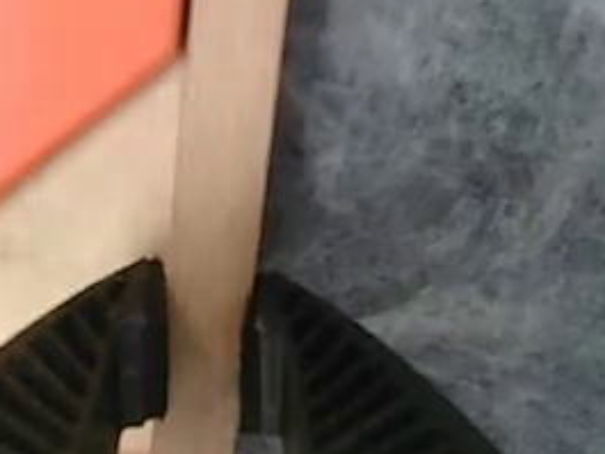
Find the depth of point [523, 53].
11.8 centimeters
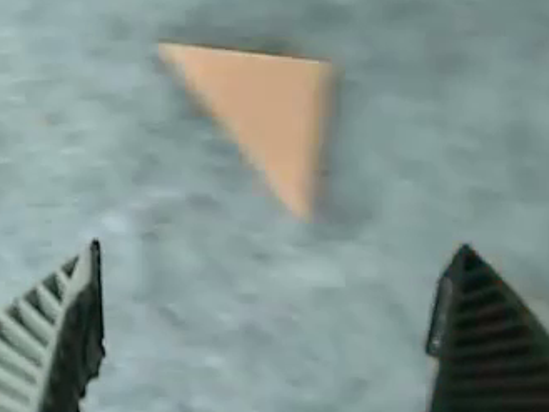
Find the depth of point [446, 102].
16.6 centimeters
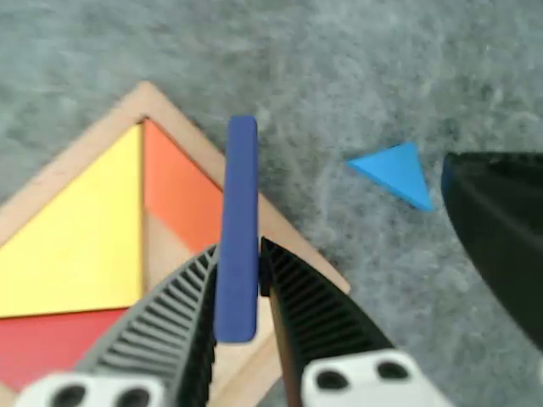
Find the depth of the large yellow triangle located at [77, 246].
13.9 centimeters
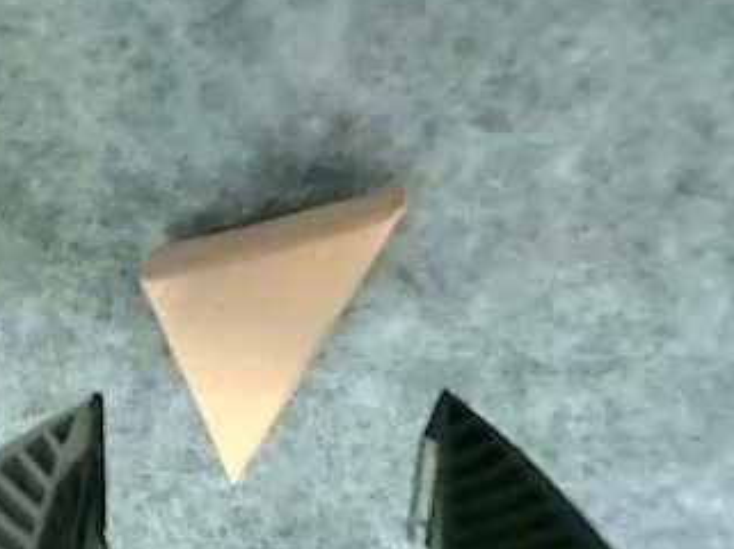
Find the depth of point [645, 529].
16.7 centimeters
